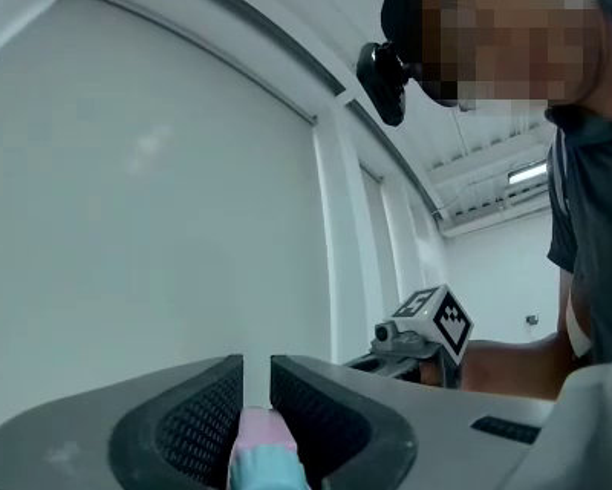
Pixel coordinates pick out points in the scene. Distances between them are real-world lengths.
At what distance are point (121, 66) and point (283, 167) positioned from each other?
31.67 inches

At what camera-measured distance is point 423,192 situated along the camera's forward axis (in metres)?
3.095

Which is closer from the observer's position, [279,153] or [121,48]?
[121,48]

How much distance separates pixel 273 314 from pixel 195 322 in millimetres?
299

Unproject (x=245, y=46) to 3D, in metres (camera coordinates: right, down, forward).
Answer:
(-0.266, -1.063, 0.978)

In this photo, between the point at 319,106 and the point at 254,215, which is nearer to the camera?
the point at 254,215

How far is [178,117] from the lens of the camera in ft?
2.210

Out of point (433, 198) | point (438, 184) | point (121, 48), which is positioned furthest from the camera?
point (433, 198)

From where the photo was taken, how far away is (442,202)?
3.412 m

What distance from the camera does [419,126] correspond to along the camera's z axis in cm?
209.0

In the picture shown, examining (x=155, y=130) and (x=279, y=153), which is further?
(x=279, y=153)

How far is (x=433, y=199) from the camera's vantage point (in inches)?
124.95

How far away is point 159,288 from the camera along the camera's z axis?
505mm

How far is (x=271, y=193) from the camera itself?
3.142 ft

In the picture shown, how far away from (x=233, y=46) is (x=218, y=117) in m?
0.536

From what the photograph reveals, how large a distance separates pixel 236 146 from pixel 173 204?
0.410m

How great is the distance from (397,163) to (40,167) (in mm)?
2643

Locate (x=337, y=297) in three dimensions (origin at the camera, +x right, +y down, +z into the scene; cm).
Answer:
(15.3, 25.0, 110.3)

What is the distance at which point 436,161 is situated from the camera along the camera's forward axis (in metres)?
2.667

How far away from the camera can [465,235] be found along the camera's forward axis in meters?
3.926

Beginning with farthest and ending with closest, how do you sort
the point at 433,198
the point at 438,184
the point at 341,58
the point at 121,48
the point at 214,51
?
the point at 433,198 > the point at 438,184 > the point at 341,58 > the point at 214,51 > the point at 121,48

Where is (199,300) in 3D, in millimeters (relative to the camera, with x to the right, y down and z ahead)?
(-292, 160, 588)

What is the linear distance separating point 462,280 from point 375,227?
116.15 inches
